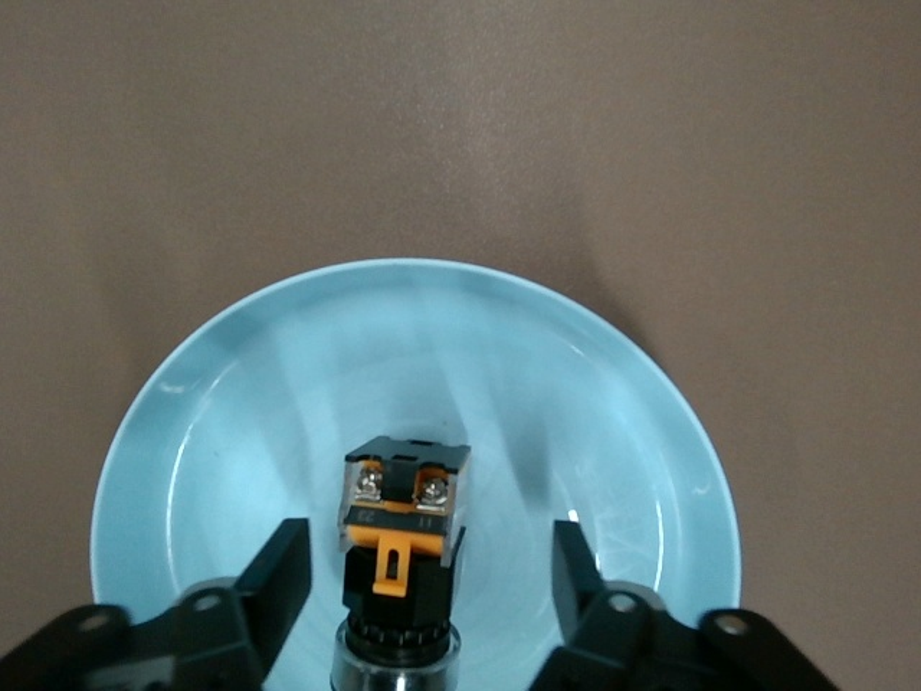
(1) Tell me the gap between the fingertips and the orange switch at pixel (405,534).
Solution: approx. 2.9 centimetres
